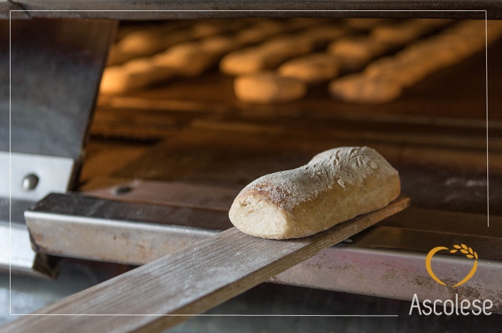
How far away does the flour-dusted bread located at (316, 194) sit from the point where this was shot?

The flour-dusted bread located at (316, 194) sits about 113.1 cm away.

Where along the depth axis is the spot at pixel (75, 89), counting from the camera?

The depth is 152.3 cm.

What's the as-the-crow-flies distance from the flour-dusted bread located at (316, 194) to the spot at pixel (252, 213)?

My estimate is 9.0 cm.

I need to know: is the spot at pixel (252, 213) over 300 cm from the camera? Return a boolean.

False

